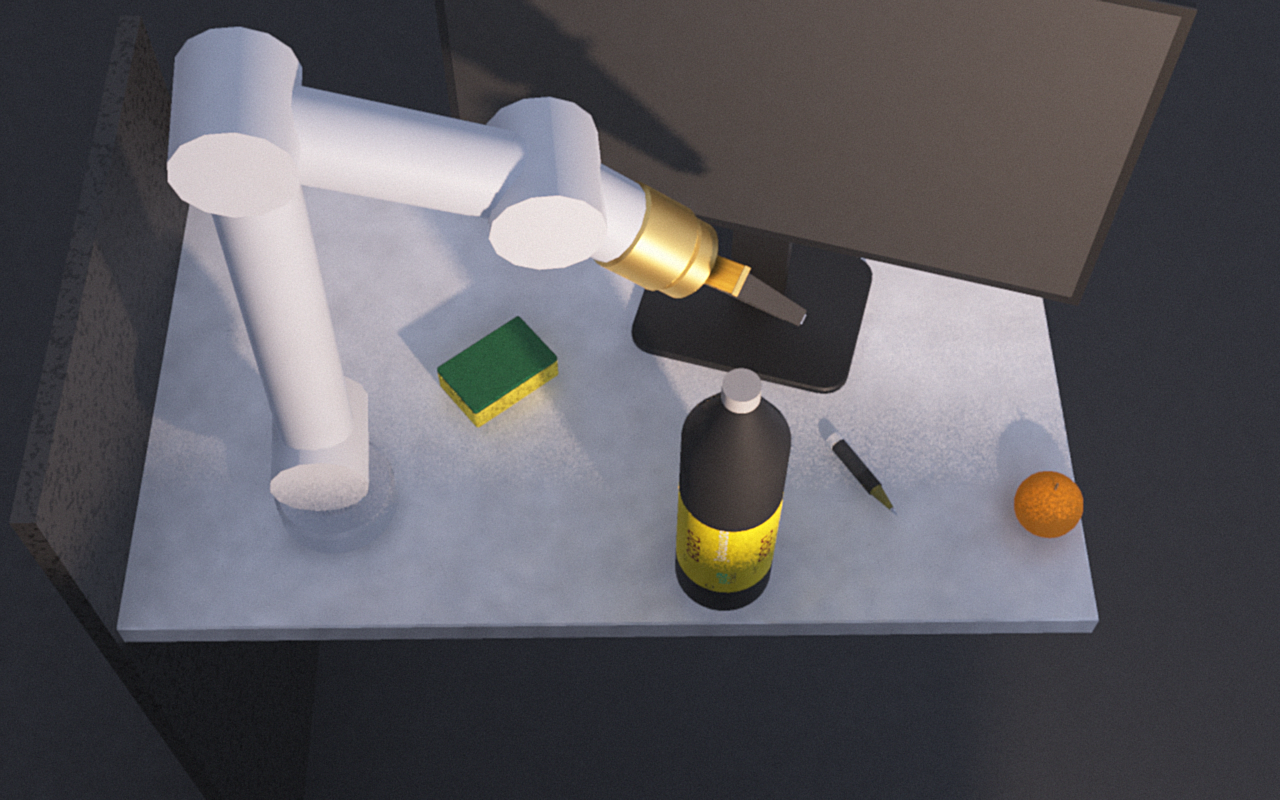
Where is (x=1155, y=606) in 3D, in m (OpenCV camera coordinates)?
(0.775, 0.310, 2.431)

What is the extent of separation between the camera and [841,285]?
64.42 inches

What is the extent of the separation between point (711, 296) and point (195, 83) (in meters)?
0.698

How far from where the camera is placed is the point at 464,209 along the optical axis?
113.6 cm

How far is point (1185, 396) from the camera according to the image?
2627 mm

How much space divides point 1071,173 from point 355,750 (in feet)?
4.629

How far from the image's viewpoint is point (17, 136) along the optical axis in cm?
291.3

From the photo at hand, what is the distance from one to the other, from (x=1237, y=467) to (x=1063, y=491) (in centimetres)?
123.5

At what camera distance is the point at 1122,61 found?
1.230m

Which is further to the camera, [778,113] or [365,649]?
[365,649]

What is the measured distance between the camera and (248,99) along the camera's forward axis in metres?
1.029

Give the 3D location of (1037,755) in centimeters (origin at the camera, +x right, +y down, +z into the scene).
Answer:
(56.7, 50.7, 230.8)

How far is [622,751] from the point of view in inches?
90.92

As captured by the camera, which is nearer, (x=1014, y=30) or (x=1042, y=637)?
(x=1014, y=30)

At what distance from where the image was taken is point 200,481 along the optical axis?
1527 mm

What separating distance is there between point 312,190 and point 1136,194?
1.674m

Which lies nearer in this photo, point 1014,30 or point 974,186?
point 1014,30
